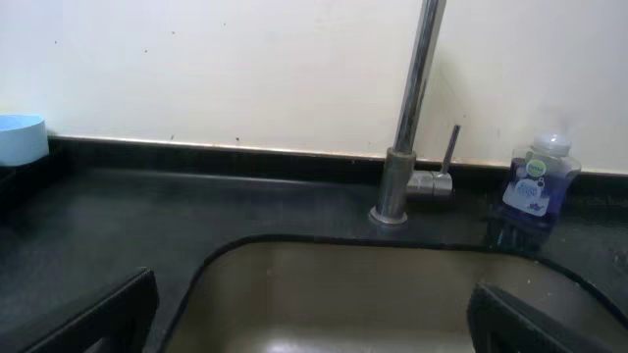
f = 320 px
lateral correction for the tap at pixel (412,108):
right
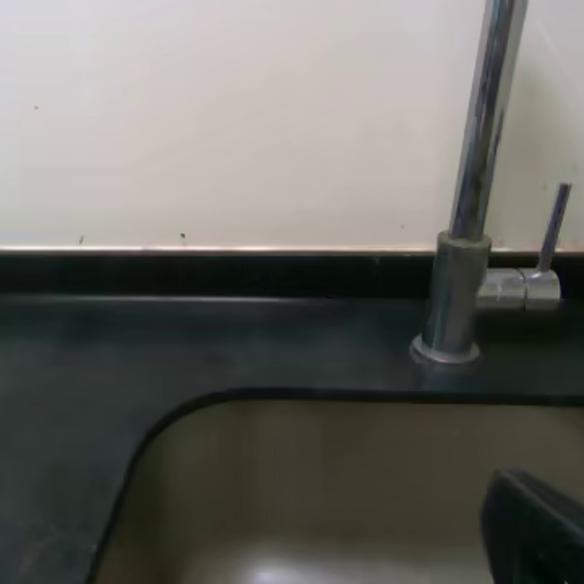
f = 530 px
lateral correction for the tap:
right
